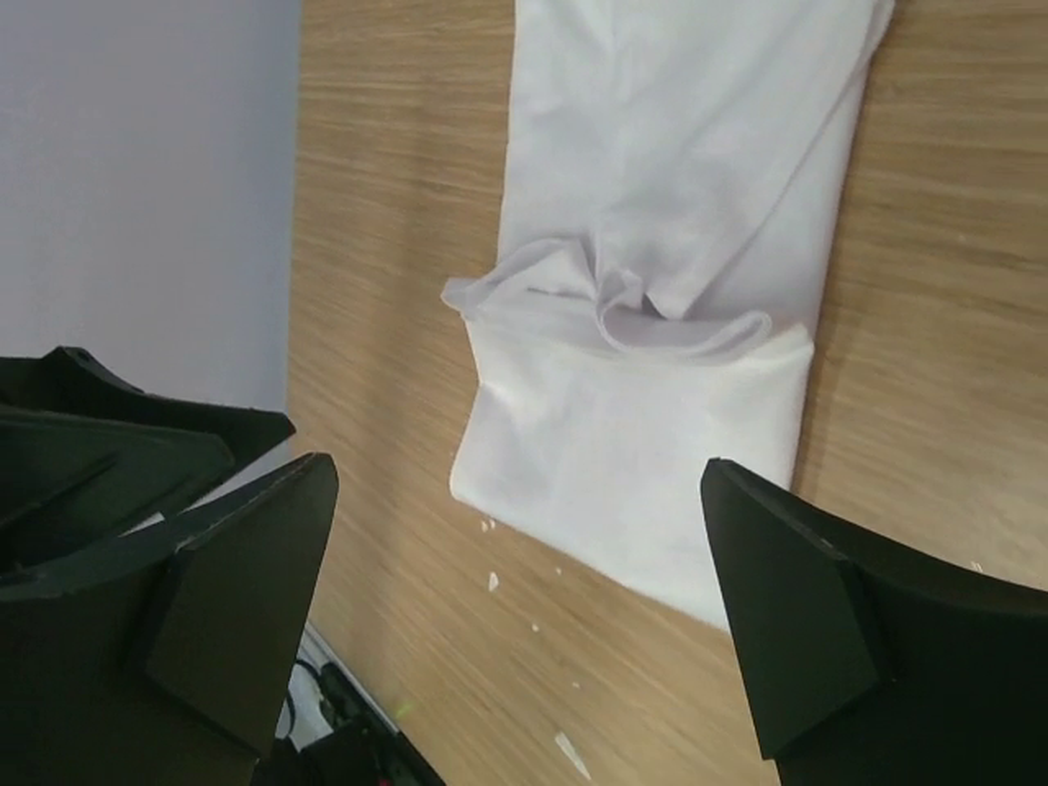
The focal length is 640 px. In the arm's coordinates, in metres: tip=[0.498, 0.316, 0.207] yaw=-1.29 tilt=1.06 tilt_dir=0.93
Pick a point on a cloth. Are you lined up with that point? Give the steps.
Cloth: at (642, 320)
Spot straight below the gripper: (840, 404)
Gap right in the picture ≈ -0.076 m
Gap up in the picture ≈ 0.035 m
Picture right, in the arm's axes = (cos(yaw), sin(yaw)) = (cos(-1.29), sin(-1.29)) = (0.277, -0.961)
Picture up, in the arm's axes = (-sin(yaw), cos(yaw)) = (0.961, 0.277)
Move = gap right × picture right + gap up × picture up = -0.076 × (0.277, -0.961) + 0.035 × (0.961, 0.277) = (0.013, 0.083) m
Goal = tip + move = (0.498, 0.316) + (0.013, 0.083) = (0.511, 0.399) m
Distance to move = √(0.013² + 0.083²) = 0.084 m
Lined up (within 0.02 m)? 0.084 ≥ 0.02, so no
